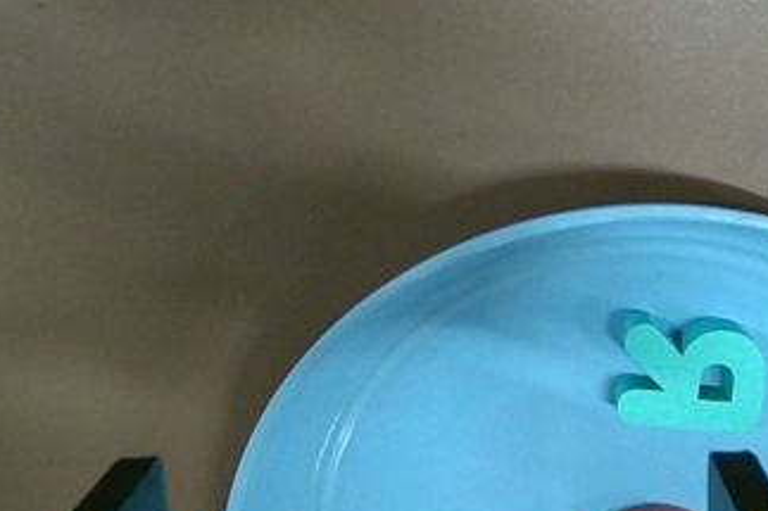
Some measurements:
(1) What distance is the blue plate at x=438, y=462 from the robot's fingertips? I need it in inches. Number only.
Solution: 2.5
